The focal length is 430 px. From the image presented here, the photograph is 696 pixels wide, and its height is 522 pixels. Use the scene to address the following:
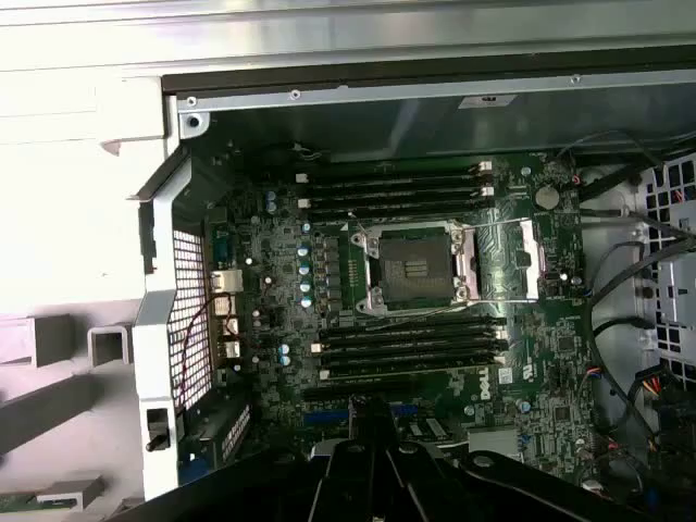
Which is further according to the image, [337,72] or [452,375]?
[452,375]

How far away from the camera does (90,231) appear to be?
0.369m

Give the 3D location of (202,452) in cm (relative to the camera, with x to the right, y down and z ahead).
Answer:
(-8.1, 10.4, 24.1)

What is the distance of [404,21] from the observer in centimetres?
37.0

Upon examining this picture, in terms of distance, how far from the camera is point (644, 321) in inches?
14.57

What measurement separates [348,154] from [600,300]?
25.1cm

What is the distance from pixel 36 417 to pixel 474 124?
361mm

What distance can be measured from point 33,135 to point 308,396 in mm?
327

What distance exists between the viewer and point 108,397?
0.361 meters

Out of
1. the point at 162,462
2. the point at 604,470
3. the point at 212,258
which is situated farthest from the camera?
the point at 604,470

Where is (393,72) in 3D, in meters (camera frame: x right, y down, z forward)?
(0.023, -0.095, 0.208)

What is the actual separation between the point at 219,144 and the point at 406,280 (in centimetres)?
17.9

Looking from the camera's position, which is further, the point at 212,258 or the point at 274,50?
the point at 274,50

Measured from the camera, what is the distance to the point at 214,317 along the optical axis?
12.83 inches

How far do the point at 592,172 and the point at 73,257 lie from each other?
1.502ft

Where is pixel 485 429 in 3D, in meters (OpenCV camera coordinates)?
(0.115, 0.132, 0.353)

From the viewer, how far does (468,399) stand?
0.355m

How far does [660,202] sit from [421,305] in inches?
8.50

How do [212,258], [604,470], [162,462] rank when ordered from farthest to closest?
[604,470], [212,258], [162,462]

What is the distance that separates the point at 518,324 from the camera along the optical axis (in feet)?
1.172

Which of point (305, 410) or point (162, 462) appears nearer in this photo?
point (162, 462)

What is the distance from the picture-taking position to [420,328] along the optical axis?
35.4 centimetres

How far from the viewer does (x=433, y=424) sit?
315 mm
